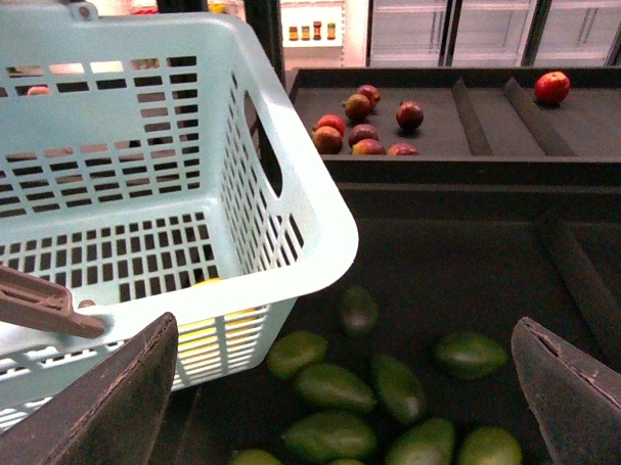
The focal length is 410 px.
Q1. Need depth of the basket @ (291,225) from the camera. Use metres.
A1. 0.253 metres.

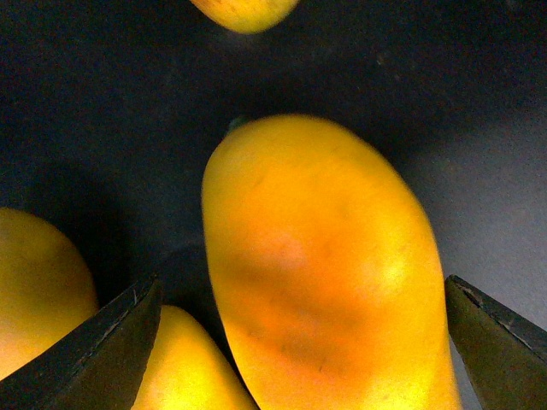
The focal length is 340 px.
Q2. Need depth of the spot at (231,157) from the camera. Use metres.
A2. 0.085 metres.

